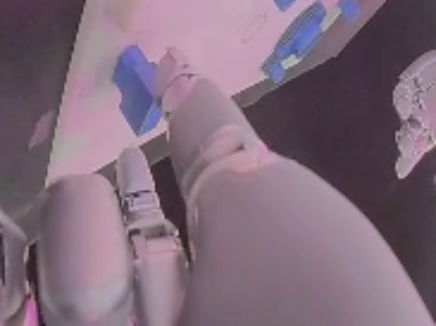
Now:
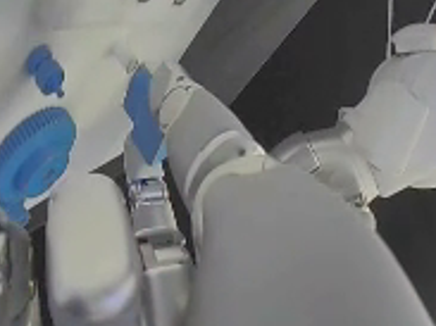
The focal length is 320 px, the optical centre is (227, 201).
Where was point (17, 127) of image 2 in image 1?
[308, 14]
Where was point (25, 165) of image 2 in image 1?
[308, 38]
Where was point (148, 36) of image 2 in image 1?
out of view
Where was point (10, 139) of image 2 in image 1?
[305, 20]
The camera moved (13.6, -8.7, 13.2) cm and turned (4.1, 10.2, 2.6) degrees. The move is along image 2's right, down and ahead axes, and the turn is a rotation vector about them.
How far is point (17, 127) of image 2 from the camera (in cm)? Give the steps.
Match in image 1: (308, 14)
Lens distortion: too large to triangulate
Estimated depth ≈ 15.4 cm
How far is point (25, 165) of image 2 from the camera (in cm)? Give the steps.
Match in image 1: (308, 38)
Lens distortion: too large to triangulate
Estimated depth ≈ 16.3 cm
